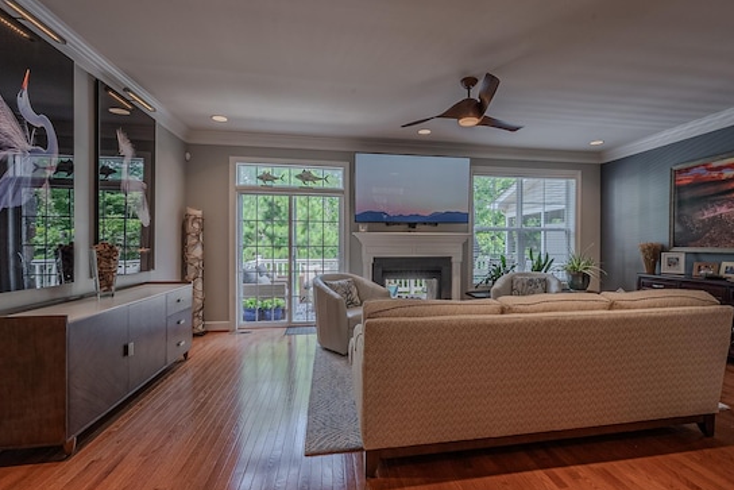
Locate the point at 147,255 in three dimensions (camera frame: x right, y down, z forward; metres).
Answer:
(-2.15, 0.10, 3.77)

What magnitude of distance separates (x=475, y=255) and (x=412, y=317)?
13.0 ft

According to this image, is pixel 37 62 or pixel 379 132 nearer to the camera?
pixel 37 62

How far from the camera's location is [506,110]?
3859mm

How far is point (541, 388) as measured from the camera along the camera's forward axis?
6.23 ft

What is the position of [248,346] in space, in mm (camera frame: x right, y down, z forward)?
(-1319, 1141, 4242)

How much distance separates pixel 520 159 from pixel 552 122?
1304mm

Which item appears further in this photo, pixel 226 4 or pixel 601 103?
pixel 601 103

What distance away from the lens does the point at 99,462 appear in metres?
2.07

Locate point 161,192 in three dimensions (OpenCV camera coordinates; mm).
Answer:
(-2211, -572, 4123)

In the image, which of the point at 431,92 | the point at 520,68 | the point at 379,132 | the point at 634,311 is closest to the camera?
the point at 634,311

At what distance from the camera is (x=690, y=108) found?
3.66 meters

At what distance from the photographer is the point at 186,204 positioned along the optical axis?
4.90 metres

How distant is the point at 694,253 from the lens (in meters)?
4.15

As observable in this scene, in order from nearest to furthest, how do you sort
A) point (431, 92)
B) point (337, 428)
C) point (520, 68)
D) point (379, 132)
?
point (337, 428) < point (520, 68) < point (431, 92) < point (379, 132)

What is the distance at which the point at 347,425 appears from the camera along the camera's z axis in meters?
2.34

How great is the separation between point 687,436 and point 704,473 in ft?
1.35

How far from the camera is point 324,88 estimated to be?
339 centimetres

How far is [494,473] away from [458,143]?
4.33 m

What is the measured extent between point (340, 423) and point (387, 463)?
1.65 feet

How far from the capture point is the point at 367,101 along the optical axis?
369cm

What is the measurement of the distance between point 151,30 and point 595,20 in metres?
2.90

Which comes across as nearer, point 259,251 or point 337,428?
point 337,428
